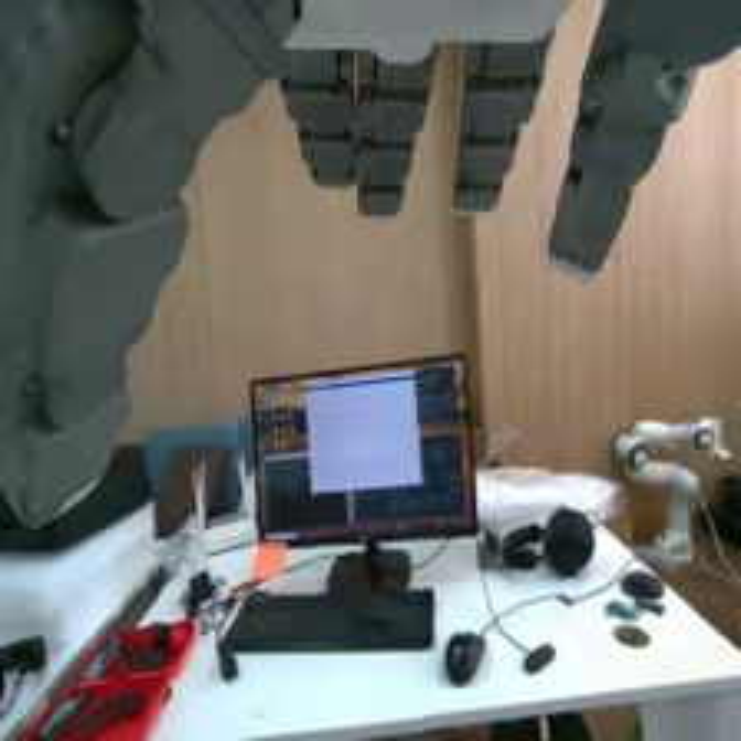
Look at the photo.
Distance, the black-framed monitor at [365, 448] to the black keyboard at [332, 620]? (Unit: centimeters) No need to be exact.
That's roughly 30cm.
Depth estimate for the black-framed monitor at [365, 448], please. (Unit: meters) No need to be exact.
It's 1.09m away.
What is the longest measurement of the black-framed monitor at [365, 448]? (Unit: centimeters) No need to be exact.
Probably 53cm.
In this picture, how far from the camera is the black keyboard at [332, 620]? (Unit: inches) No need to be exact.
About 37in from the camera.
